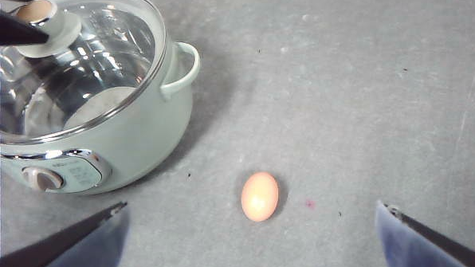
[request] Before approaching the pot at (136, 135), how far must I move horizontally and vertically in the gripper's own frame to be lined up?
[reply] 13.5 cm to the left and 6.2 cm down
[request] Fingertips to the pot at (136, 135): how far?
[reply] about 29.2 cm
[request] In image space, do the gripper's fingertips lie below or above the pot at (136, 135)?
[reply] below
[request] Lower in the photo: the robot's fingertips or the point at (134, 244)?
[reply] the point at (134, 244)
